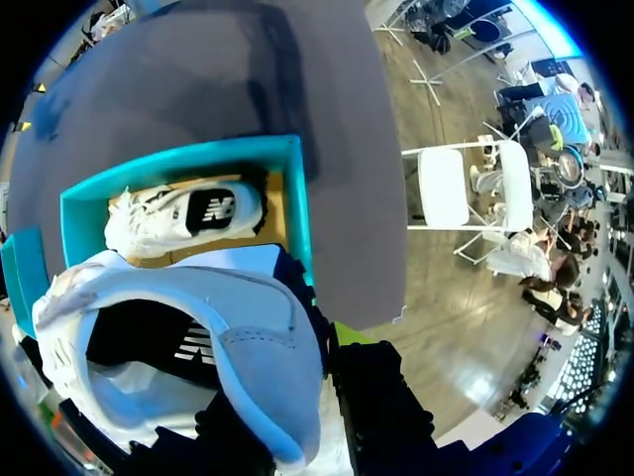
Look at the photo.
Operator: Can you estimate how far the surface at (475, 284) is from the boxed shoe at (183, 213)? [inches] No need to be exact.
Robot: around 90 in
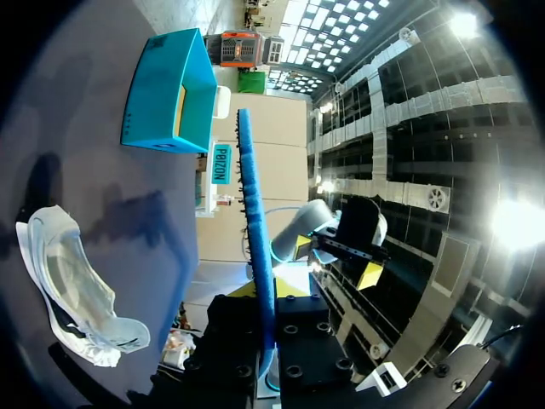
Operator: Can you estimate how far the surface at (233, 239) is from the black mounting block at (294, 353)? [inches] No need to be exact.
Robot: around 88 in
